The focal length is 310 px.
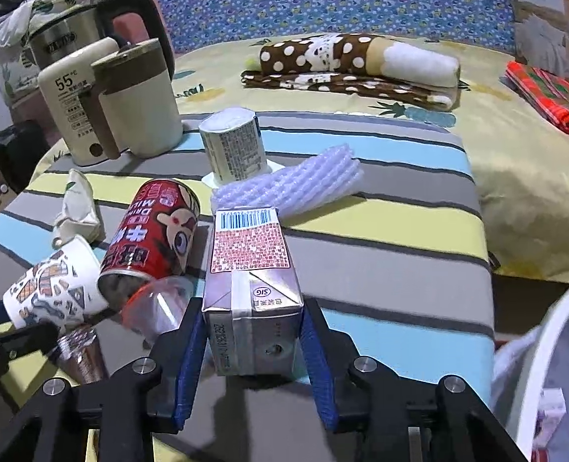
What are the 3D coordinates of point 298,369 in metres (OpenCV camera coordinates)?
(0.008, 0.070, 0.144)

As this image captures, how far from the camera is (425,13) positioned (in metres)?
0.933

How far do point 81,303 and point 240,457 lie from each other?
0.461 ft

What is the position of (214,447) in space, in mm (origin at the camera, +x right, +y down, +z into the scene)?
(-30, 103, 117)

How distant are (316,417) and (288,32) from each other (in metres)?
1.417

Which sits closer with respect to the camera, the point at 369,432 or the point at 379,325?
the point at 369,432

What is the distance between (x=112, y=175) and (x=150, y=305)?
265 mm

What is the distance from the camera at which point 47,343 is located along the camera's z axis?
0.472 feet

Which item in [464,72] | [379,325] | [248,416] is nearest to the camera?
[248,416]

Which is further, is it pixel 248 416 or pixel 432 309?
pixel 432 309

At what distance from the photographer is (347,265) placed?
19.0 centimetres

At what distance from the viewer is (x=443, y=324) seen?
5.92 inches

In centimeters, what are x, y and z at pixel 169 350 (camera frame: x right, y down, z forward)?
(-3.3, 3.6, 8.1)

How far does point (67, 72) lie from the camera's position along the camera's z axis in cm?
27.1

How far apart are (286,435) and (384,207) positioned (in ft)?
0.562

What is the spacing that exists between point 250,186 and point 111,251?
103 millimetres

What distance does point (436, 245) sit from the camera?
0.629 ft

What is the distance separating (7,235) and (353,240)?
404mm

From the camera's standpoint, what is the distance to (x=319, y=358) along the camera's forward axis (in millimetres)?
88

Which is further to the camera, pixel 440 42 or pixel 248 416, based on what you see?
pixel 440 42

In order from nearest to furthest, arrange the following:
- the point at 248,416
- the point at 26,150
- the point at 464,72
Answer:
1. the point at 248,416
2. the point at 464,72
3. the point at 26,150

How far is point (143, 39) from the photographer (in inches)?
49.40

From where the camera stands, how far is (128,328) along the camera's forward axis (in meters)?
0.170
